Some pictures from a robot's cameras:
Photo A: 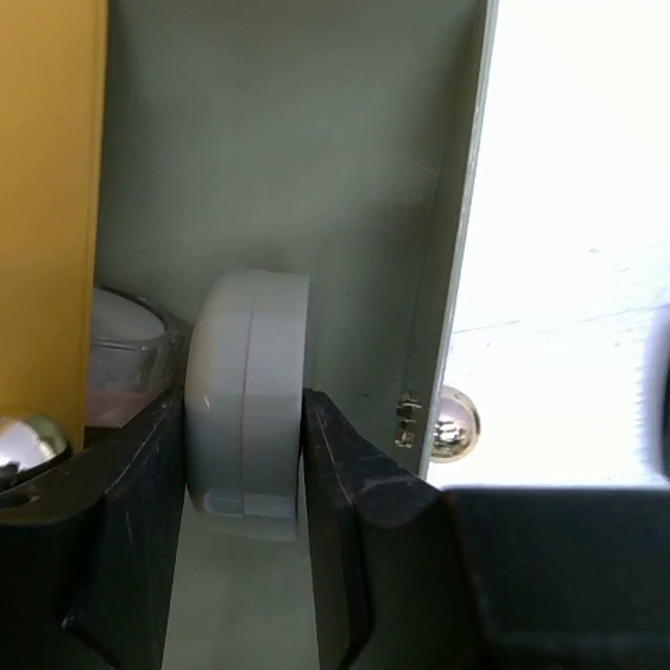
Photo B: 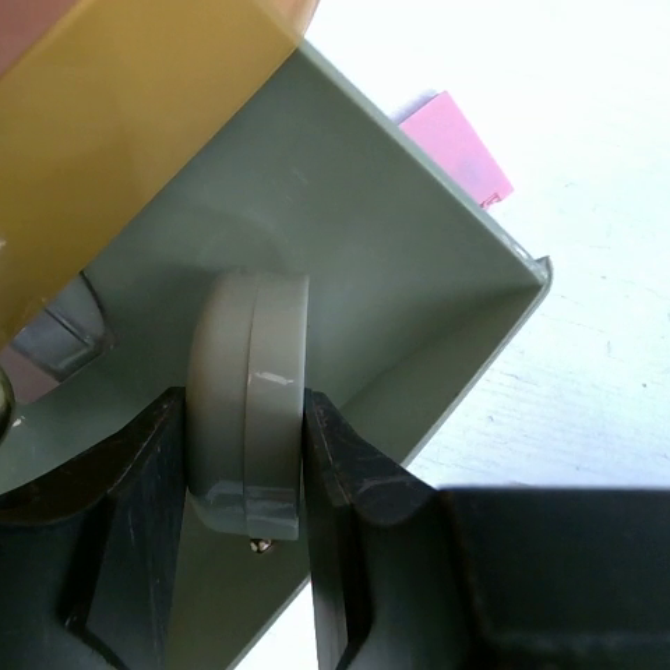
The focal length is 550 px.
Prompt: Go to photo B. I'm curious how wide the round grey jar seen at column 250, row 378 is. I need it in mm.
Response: 27 millimetres.

